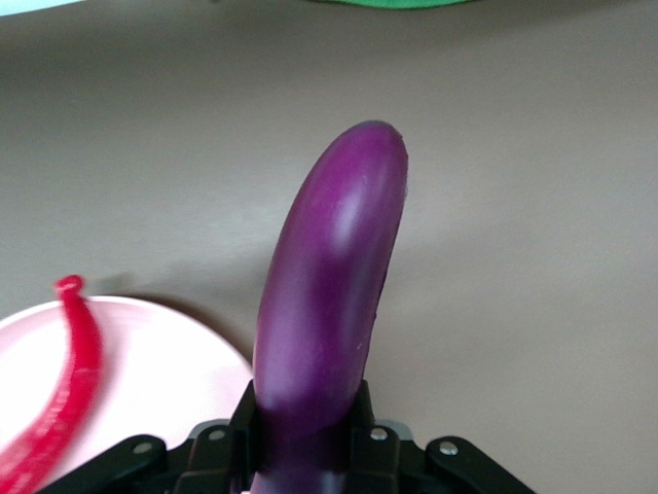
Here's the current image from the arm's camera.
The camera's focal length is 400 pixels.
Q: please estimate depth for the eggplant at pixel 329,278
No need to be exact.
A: 11 centimetres
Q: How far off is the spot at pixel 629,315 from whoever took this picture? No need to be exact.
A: 26 centimetres
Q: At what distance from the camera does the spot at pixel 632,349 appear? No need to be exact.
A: 26 centimetres
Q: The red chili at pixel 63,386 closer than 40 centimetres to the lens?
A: yes
